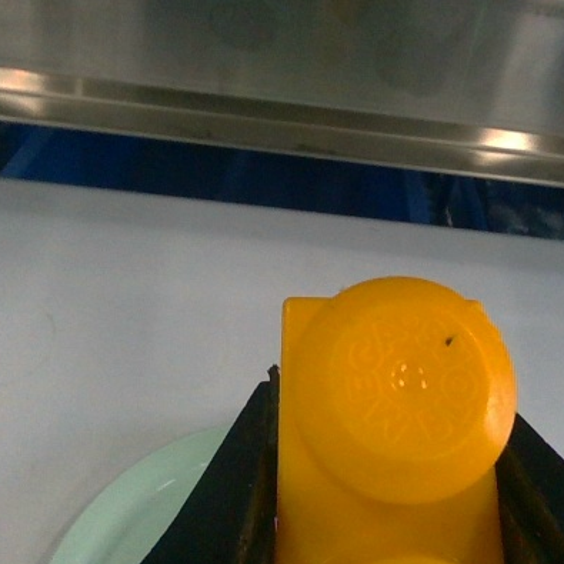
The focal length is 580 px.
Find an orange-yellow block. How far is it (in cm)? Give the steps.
Pixel: (397, 399)
Opposite edges: (278, 439), (504, 445)
Size in pixels = sqrt((504 - 278)^2 + (445 - 439)^2) = 226 px
True size: about 2.9 cm
Distance = focal length * true size / size in pixels = 580 * 2.9 / 226 = 7.4 cm
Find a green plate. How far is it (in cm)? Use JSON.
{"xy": [130, 513], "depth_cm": 25.6}
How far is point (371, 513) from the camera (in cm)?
7.2
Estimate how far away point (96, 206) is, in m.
0.378
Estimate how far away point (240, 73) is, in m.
0.280
